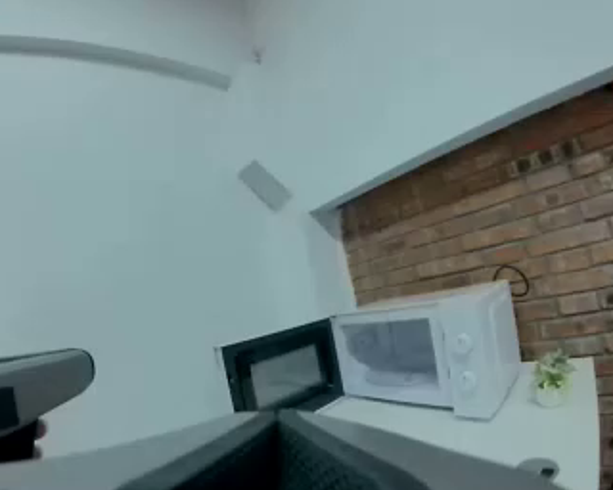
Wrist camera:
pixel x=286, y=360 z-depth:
27.4 inches.
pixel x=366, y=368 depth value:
33.8 inches.
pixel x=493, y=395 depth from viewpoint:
19.4 inches.
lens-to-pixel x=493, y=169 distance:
32.1 inches.
